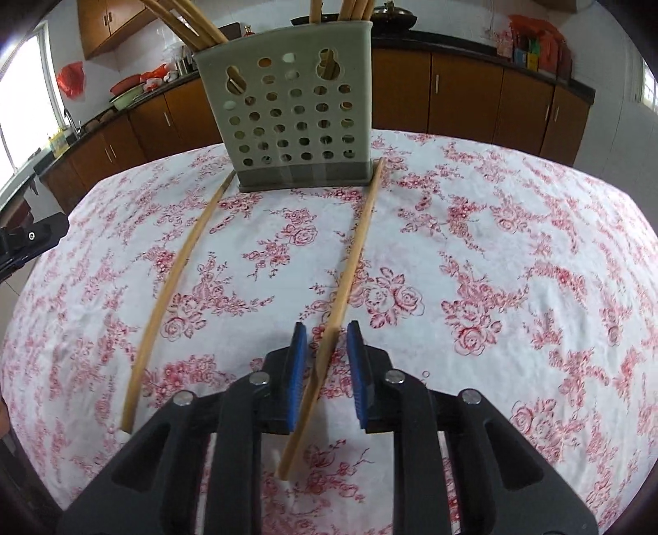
1. From where this photo was taken, how far away is point (480,350) in metres? Leave out the unit.
0.113
2. How much more remote from the camera is point (179,74) than the pale green perforated utensil holder near (296,119) in metres? Leave out the unit.
1.067
3. Looking at this photo, would you say point (408,78) is nearer to the camera than point (365,252)?
No
4. Can you tell how far point (168,389) is from the camera in metres? Leave out the unit.
0.112
5. how much behind point (201,305) is point (270,186)
Give it in metres. Leave out the unit.
0.073
